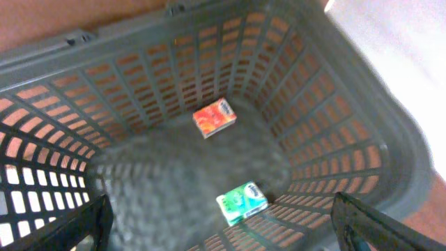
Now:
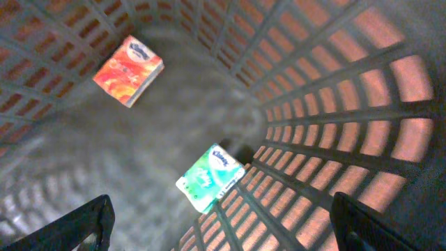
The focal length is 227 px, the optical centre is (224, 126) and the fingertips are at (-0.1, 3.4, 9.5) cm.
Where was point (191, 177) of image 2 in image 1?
[229, 196]
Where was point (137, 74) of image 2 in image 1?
[219, 120]
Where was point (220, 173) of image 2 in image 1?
[250, 200]
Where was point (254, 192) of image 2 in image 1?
[271, 220]
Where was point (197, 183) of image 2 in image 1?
[232, 202]
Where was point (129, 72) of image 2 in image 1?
[215, 117]
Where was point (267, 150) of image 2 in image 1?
[286, 197]
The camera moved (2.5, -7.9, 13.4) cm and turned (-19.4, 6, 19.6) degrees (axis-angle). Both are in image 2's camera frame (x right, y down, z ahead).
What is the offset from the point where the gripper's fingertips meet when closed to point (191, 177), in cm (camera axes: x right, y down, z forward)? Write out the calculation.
Match in image 1: (229, 196)
Lens distortion: small
Corrected for the turn = (229, 196) rotated by (19.4, -6, -19.6) degrees = (215, 117)
Disparity in y = 117 - 177 = -60 px
Pixels from centre = 117 - 126 = -9 px
Depth = (focal length * move down - pixels from centre * move ahead) / disparity = (227 * (-7.9) - (-9) * 13.4) / (-60) = (-1793.3 - (-120.6)) / (-60) = -1672.7 / (-60) = 27.9 cm
Right of the camera = (x - centre x) * depth / focal length = (191 - 224) * 27.9 / 227 = -4.1 cm
Down from the camera = (y - centre y) * depth / focal length = (177 - 126) * 27.9 / 227 = 6.3 cm
Offset = (right, down, depth) - fingertips = (-4.1, 6.3, 27.9) - (-0.1, 3.4, 9.5) = (-4.0, 2.9, 18.4) cm
Would closing now pinch that exact spot? no
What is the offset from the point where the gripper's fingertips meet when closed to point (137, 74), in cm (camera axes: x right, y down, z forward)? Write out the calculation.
Match in image 1: (219, 120)
Lens distortion: small
Corrected for the turn = (219, 120) rotated by (19.4, -6, -19.6) degrees = (178, 47)
Disparity in x = 178 - 137 = 41 px
Pixels from centre = 178 - 224 = -46 px
Depth = (focal length * move right - pixels from centre * move ahead) / disparity = (227 * 2.5 - (-46) * 13.4) / 41 = (567.5 - (-616.4)) / 41 = 1183.9 / 41 = 28.9 cm
Right of the camera = (x - centre x) * depth / focal length = (137 - 224) * 28.9 / 227 = -11.1 cm
Down from the camera = (y - centre y) * depth / focal length = (74 - 126) * 28.9 / 227 = -6.6 cm
Offset = (right, down, depth) - fingertips = (-11.1, -6.6, 28.9) - (-0.1, 3.4, 9.5) = (-11.0, -10.0, 19.4) cm
Would closing now pinch that exact spot? no
